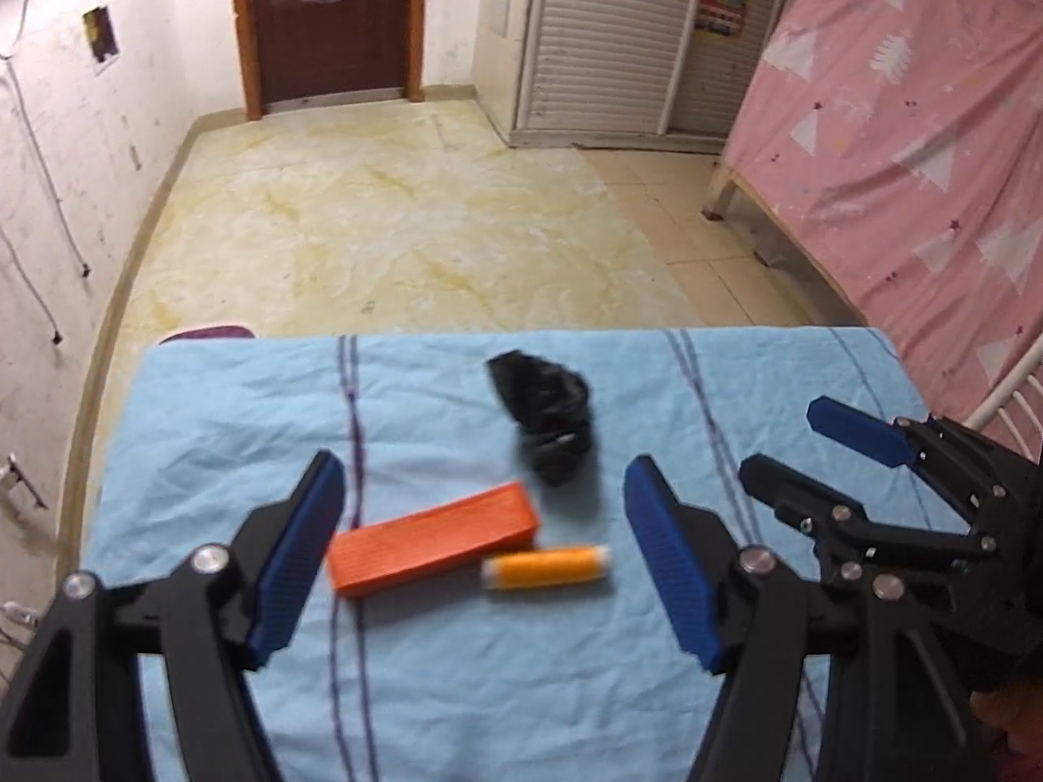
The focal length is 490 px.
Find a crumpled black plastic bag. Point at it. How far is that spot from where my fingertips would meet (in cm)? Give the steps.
Where the fingertips would meet: at (483, 473), depth ≈ 13.1 cm
Crumpled black plastic bag: at (544, 416), depth ≈ 22.0 cm
Forward = object depth - fingertip depth = 22.0 - 13.1 = 8.9 cm
Right of the fingertips ≈ 2.8 cm
Down from the fingertips ≈ -0.2 cm
Total distance = √(forward² + right² + down²) = √(8.9² + 2.8² + (-0.2)²) = 9.3 cm
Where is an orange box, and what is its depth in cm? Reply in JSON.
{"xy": [433, 548], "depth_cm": 18.7}
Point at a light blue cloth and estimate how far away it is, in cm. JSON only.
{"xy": [477, 679], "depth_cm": 17.0}
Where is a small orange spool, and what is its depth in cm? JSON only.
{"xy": [548, 568], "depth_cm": 19.3}
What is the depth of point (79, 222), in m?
0.97
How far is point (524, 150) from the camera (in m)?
2.01
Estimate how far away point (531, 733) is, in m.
0.15
